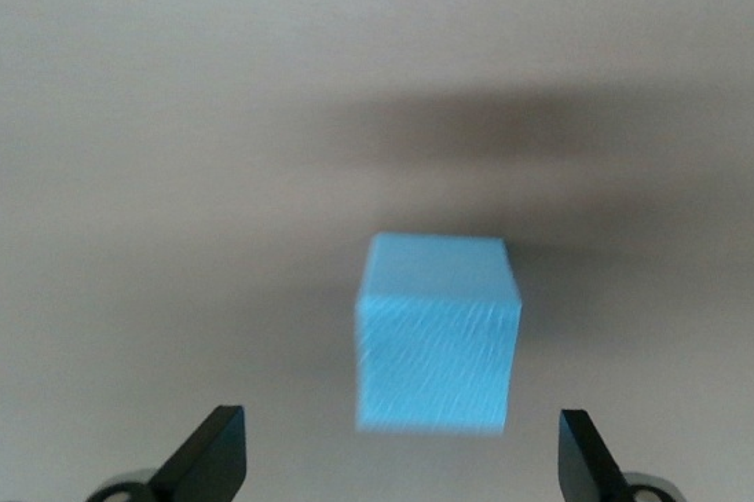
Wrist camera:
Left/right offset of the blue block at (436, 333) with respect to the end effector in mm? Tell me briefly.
Maybe 10 millimetres to the right.

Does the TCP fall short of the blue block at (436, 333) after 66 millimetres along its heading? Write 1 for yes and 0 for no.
0

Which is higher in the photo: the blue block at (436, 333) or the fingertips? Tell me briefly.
In the photo, the blue block at (436, 333) appears higher than the fingertips.

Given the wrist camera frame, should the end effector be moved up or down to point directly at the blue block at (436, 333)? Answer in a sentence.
Nudge it up.

